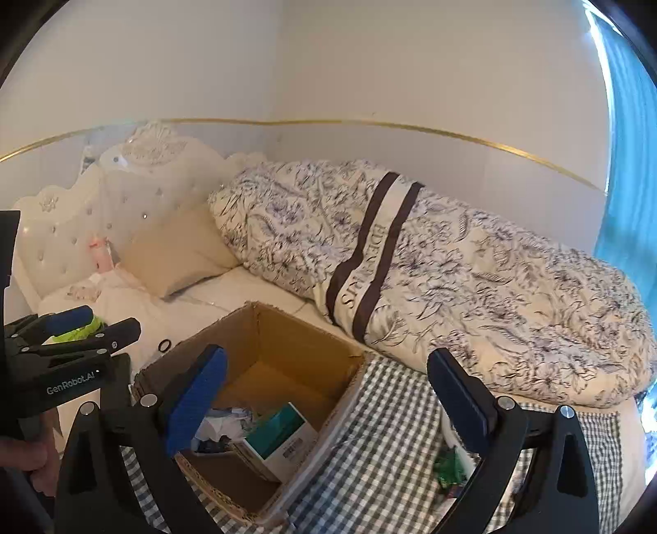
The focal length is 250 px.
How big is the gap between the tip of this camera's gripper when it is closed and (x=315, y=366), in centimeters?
29.5

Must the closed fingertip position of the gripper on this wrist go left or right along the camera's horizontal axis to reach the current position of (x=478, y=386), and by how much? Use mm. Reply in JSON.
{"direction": "right", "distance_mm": 54}

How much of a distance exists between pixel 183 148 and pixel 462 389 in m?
1.323

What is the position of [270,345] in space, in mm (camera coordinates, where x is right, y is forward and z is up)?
(-104, 442, -126)

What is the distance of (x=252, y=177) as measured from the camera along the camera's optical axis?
82.4 centimetres

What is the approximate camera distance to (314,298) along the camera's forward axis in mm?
597

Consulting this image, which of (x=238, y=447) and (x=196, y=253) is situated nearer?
(x=238, y=447)

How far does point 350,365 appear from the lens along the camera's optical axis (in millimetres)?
362

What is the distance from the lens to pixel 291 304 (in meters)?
0.689

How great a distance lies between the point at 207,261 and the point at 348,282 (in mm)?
473

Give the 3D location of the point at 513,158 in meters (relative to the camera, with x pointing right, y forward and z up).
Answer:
(0.834, 0.826, 0.532)

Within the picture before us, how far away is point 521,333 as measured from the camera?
1.485 feet

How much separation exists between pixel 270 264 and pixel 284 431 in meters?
0.484

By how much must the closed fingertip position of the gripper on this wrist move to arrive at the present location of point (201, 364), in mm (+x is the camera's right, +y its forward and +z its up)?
(-52, -41, 1)

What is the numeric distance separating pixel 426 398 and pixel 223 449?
37.3cm

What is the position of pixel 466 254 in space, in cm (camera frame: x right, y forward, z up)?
(40.7, 66.9, 6.4)

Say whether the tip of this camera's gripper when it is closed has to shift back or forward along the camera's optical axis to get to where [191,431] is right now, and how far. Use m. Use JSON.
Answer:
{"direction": "back", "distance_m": 0.060}

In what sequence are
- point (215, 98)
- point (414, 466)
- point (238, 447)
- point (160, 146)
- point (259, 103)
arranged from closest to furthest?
1. point (238, 447)
2. point (414, 466)
3. point (160, 146)
4. point (215, 98)
5. point (259, 103)

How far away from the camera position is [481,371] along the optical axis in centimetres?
42.3

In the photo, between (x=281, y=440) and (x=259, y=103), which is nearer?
(x=281, y=440)

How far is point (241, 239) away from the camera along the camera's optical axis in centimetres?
75.9

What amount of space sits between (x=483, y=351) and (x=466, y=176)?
0.877 metres

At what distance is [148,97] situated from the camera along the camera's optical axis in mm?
723

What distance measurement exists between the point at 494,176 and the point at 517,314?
73.1 centimetres

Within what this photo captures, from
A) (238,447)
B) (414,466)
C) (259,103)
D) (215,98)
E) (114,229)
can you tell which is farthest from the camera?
(259,103)

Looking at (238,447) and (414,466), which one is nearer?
(238,447)

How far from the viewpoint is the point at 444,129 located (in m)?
0.952
